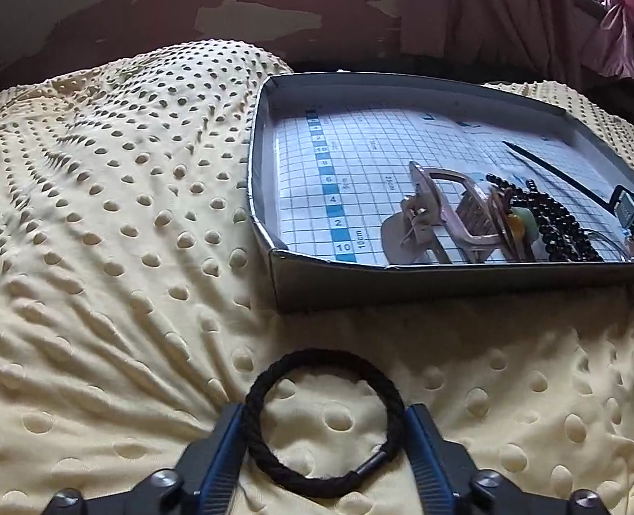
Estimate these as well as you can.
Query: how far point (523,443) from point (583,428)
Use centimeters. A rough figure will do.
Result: That's roughly 3 centimeters.
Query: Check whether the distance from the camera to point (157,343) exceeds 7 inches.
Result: no
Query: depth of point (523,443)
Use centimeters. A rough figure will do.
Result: It's 9 centimeters away.
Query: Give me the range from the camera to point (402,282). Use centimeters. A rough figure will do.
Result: It's roughly 14 centimeters from the lens.
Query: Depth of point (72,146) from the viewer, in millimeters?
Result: Looks like 210 millimeters.
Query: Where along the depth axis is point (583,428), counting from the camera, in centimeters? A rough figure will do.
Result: It's 9 centimeters away.
